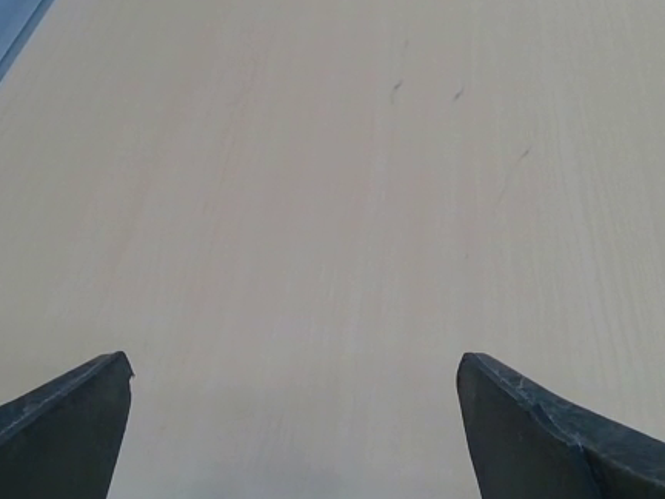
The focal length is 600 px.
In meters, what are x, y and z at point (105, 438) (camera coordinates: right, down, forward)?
(-0.051, 0.042, 0.130)

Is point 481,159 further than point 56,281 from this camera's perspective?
Yes

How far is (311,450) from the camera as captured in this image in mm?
213

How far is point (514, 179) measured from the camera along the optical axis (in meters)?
0.293

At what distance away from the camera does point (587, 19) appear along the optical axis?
1.221 feet

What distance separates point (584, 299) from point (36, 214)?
9.68 inches

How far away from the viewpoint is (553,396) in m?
0.109

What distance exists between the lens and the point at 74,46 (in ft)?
1.142

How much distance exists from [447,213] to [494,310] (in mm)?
54

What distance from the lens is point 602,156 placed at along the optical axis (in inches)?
11.97

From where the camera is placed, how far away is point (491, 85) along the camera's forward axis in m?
0.334

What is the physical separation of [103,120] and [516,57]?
227 millimetres

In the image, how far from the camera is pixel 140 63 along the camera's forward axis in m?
0.340

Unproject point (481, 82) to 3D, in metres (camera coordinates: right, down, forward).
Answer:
(0.080, -0.090, 0.335)

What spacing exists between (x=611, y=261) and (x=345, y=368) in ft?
0.422

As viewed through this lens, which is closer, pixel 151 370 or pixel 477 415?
pixel 477 415

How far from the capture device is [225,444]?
0.699ft

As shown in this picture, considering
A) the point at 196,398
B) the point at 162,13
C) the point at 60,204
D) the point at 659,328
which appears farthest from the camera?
the point at 162,13

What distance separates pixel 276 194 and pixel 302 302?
6.0 cm

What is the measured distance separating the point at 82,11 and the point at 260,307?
238 mm

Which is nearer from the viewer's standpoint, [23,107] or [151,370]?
[151,370]

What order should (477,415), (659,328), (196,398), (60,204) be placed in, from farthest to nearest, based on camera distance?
(60,204) > (659,328) > (196,398) > (477,415)

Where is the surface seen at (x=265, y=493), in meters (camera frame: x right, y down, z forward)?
(-0.023, 0.085, 0.203)
